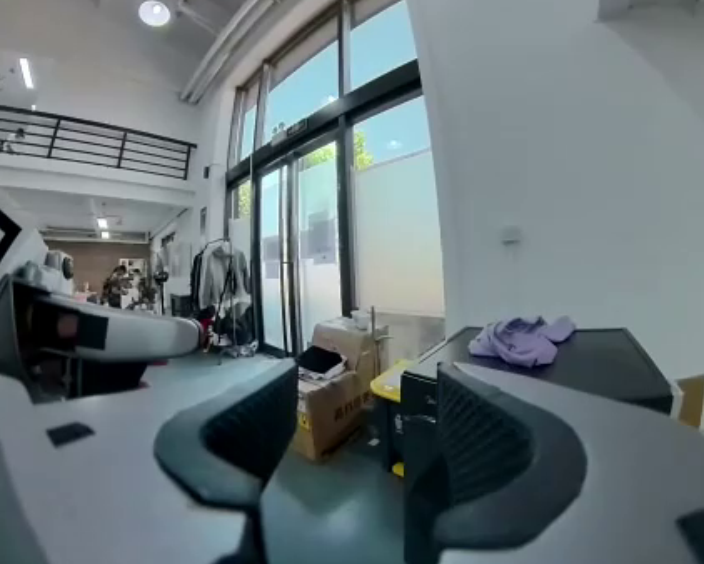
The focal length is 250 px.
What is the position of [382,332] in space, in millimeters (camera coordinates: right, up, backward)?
(200, -336, -1649)

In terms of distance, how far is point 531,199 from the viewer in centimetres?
99.7

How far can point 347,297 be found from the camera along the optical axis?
2.148 meters

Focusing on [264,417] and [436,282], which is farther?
[436,282]

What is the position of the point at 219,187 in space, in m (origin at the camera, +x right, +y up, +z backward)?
(-2.179, 1.468, -3.658)

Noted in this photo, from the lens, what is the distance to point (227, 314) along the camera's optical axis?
2.976 metres

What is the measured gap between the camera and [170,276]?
4001mm

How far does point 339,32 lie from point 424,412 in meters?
3.367

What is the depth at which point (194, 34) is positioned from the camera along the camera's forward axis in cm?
284.1

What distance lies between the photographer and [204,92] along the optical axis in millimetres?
3649

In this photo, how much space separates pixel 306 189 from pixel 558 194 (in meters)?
2.245

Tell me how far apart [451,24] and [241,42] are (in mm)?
3600

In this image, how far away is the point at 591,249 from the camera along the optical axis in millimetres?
847

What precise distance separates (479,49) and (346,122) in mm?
1337

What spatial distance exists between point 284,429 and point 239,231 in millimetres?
3884

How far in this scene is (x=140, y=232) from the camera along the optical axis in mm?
5914

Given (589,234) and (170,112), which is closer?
(589,234)

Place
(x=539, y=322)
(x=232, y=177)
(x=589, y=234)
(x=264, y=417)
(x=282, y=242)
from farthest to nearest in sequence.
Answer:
(x=232, y=177)
(x=282, y=242)
(x=589, y=234)
(x=539, y=322)
(x=264, y=417)

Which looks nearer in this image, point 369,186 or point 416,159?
point 416,159

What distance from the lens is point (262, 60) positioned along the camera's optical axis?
295.5 centimetres

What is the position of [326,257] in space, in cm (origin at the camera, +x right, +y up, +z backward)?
(-24.4, 22.4, -235.1)

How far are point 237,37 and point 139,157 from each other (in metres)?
2.577

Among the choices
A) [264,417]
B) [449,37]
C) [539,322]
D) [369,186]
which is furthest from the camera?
[369,186]
